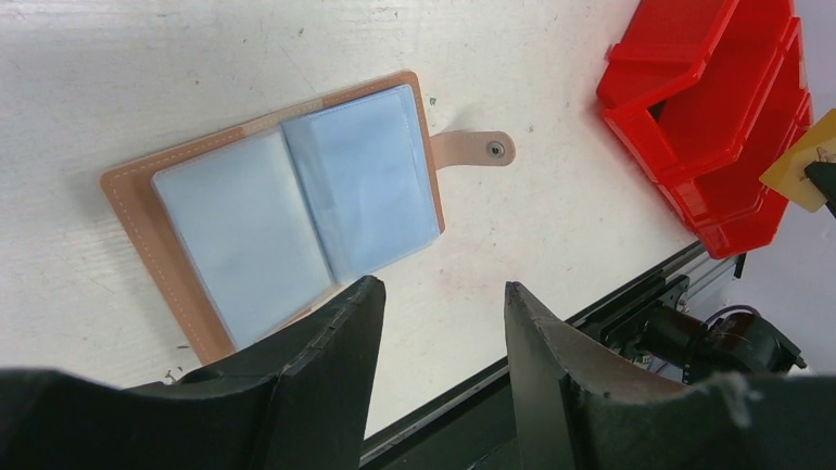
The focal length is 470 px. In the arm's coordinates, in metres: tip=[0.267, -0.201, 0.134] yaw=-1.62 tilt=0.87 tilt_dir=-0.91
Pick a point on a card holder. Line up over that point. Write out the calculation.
Card holder: at (286, 203)
Where the gripper would land: (288, 205)
Error right in the image ≈ -0.001 m
Error up in the image ≈ 0.001 m
Image right, in the arm's axes = (cos(yaw), sin(yaw)) = (cos(-1.62), sin(-1.62)) = (-0.049, -0.999)
Image up, in the arm's axes = (-sin(yaw), cos(yaw)) = (0.999, -0.049)
Move = error right * image right + error up * image up = -0.001 * (-0.049, -0.999) + 0.001 * (0.999, -0.049) = (0.001, 0.001) m
New position = tip + move = (0.267, -0.201) + (0.001, 0.001) = (0.268, -0.200) m
Length of the move = sqrt(0.001^2 + 0.001^2) = 0.001 m
Already lined up (within 0.02 m)? 0.001 < 0.02, so yes
